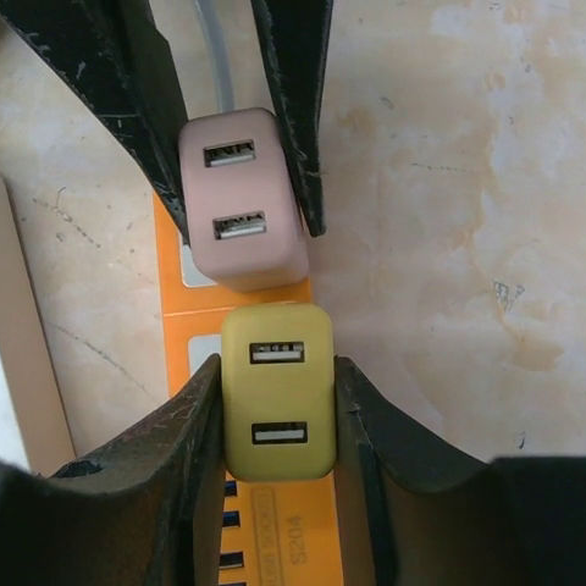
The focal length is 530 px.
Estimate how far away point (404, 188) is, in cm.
20.6
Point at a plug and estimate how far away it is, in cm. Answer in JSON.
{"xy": [276, 336], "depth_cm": 11.9}
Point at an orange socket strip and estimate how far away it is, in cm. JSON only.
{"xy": [280, 536], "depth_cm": 16.3}
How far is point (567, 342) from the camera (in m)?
0.20
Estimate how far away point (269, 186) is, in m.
0.13
